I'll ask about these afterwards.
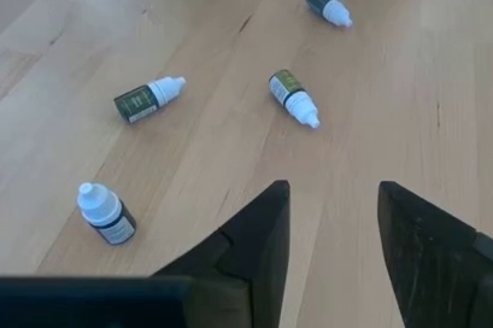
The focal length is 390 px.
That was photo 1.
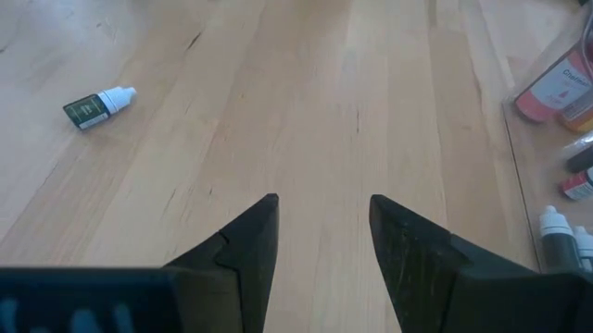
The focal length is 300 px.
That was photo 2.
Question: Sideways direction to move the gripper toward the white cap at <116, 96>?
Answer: Left.

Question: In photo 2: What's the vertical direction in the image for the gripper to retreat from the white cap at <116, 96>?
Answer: Down.

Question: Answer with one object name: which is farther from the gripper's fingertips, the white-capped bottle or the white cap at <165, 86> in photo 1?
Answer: The white cap.

